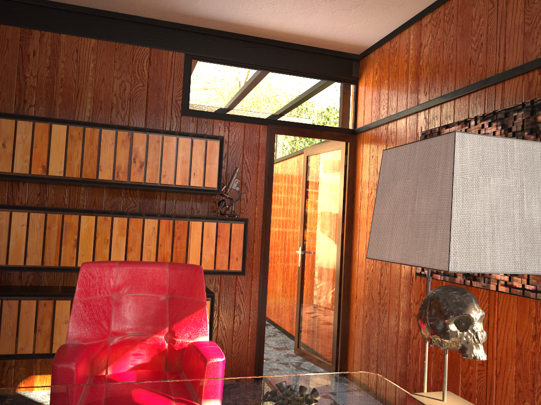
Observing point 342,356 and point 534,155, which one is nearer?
point 534,155

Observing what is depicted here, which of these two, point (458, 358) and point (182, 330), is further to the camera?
point (458, 358)

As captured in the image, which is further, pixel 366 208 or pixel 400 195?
pixel 366 208

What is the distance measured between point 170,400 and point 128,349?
35.1 inches

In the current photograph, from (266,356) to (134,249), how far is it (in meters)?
1.81

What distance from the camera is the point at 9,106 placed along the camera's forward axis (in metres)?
3.04

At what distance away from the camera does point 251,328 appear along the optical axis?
3469 millimetres

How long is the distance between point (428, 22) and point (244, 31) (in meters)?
1.29

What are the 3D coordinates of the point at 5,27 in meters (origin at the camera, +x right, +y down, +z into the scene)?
(-1.73, -1.14, 3.05)

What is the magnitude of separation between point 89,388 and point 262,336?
215 centimetres

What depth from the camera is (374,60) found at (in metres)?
3.56

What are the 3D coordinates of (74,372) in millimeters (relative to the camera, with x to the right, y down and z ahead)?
(-670, 580, 1599)

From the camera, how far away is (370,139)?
11.6ft

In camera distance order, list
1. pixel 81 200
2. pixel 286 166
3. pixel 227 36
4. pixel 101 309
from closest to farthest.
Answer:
pixel 101 309 → pixel 81 200 → pixel 227 36 → pixel 286 166

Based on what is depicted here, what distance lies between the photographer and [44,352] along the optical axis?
9.08 ft

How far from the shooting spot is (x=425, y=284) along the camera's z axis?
2791mm

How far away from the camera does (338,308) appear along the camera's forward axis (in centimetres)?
375

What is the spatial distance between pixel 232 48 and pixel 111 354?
2.33 metres

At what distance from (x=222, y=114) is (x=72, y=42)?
1.11m

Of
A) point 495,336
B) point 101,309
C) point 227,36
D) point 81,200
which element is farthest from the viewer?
point 227,36

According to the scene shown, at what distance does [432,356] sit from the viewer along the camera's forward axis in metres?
2.68

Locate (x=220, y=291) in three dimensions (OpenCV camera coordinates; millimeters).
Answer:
(-363, 648, 3408)

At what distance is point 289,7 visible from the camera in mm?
3023
